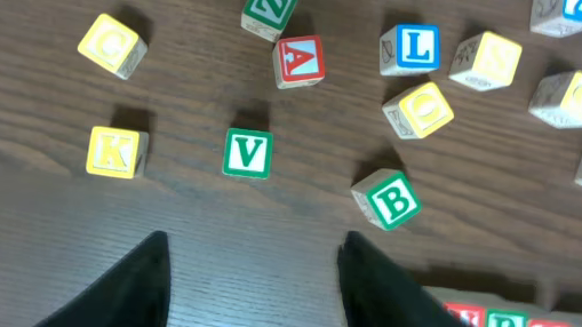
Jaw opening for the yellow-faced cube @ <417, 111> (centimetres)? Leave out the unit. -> 3.8
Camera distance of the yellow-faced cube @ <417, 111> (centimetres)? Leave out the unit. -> 25.0
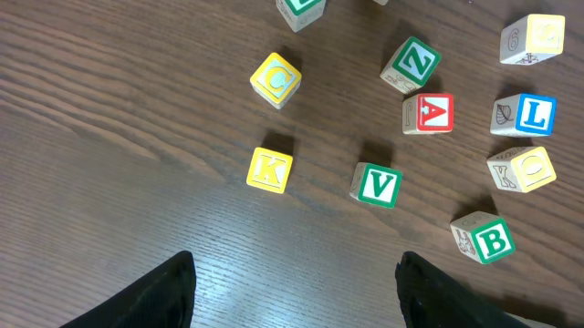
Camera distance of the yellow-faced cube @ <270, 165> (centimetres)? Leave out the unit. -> 22.8
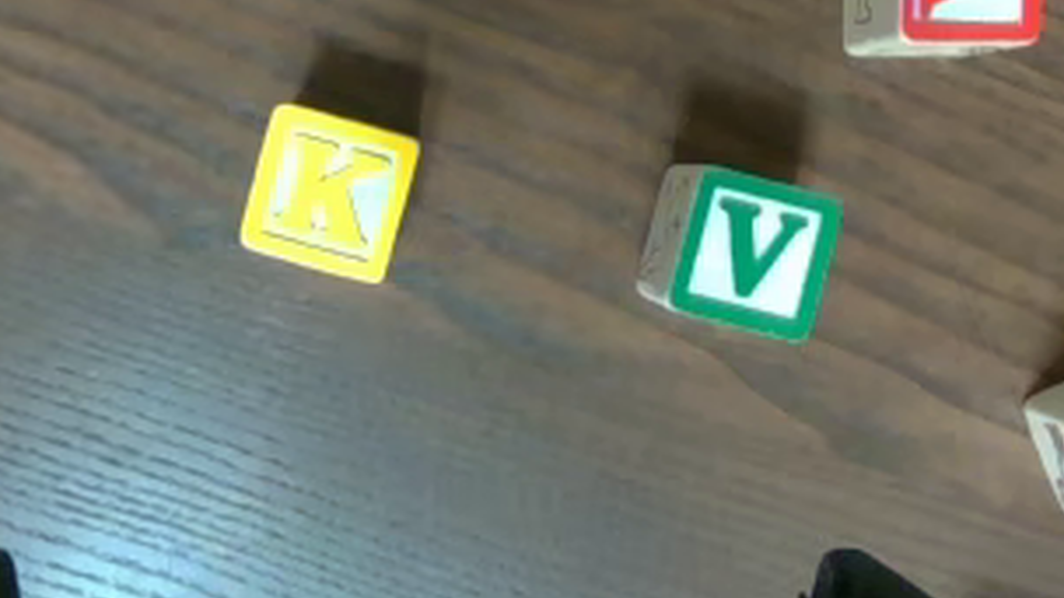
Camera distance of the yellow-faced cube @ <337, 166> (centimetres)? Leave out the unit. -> 22.6
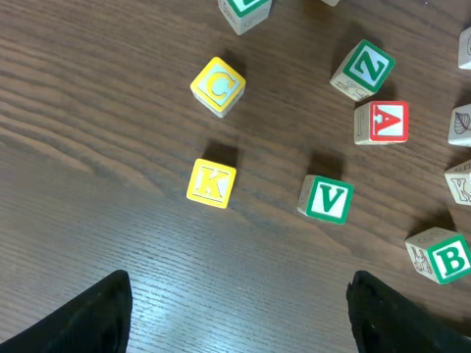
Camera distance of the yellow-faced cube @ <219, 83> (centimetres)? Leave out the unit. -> 22.6
